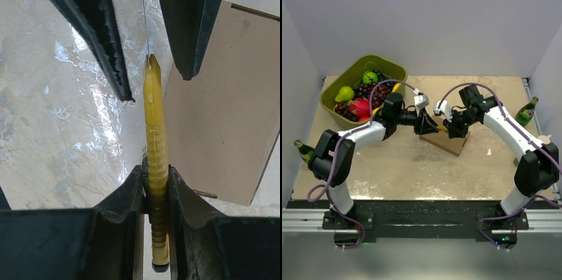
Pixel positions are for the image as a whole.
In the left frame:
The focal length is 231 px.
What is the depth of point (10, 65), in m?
0.269
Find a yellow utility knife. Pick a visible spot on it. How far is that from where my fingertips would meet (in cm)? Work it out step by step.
Where the fingertips would meet: at (156, 171), depth ≈ 14.9 cm
Yellow utility knife: at (155, 129), depth ≈ 10.0 cm
Ahead = object depth − fingertip depth = 10.0 − 14.9 = -4.9 cm
Right of the fingertips ≈ 0.0 cm
Down from the fingertips ≈ -2.4 cm
Total distance = √(ahead² + right² + down²) = √((-4.9)² + 0.0² + (-2.4)²) = 5.5 cm
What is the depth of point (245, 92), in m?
0.238
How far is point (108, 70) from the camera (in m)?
0.083
